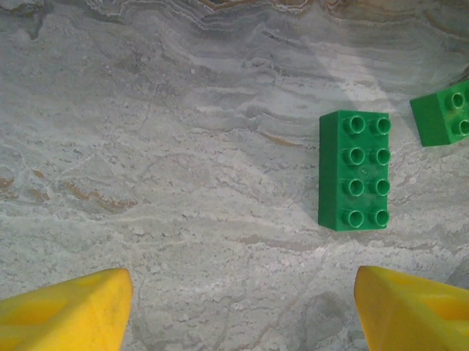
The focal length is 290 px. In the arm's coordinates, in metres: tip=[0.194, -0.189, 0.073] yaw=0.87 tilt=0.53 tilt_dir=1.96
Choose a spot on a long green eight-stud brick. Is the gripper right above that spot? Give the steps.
Long green eight-stud brick: pixel (354, 170)
Where the gripper would land: (212, 244)
Error right in the image ≈ 0.072 m
Error up in the image ≈ 0.039 m
Image right, in the arm's axes = (cos(yaw), sin(yaw)) = (cos(0.87), sin(0.87)) = (0.645, 0.764)
Image up, in the arm's axes = (-sin(yaw), cos(yaw)) = (-0.764, 0.645)
Move = error right × image right + error up × image up = 0.072 × (0.645, 0.764) + 0.039 × (-0.764, 0.645) = (0.017, 0.080) m
Goal = tip + move = (0.194, -0.189) + (0.017, 0.080) = (0.211, -0.109) m
Distance to move = √(0.017² + 0.080²) = 0.082 m
Lined up (within 0.02 m)? 0.082 ≥ 0.02, so no
